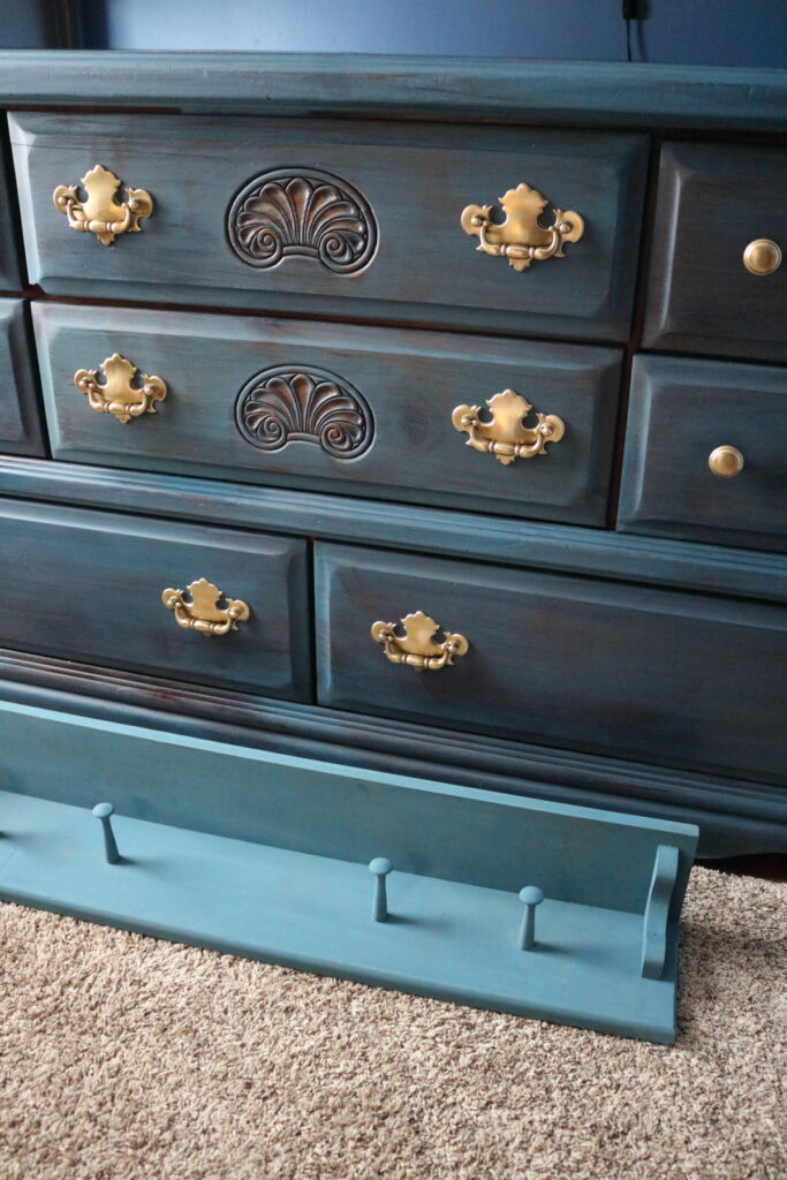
depth to the carved shell medallion at (302, 221): 1.52 m
true length of the gold drawer handle at (522, 228): 0.11 m
the carved shell medallion at (302, 221) longest visible dimension: 0.15 m
length estimate for the drawer front panel at (317, 189): 0.60 m
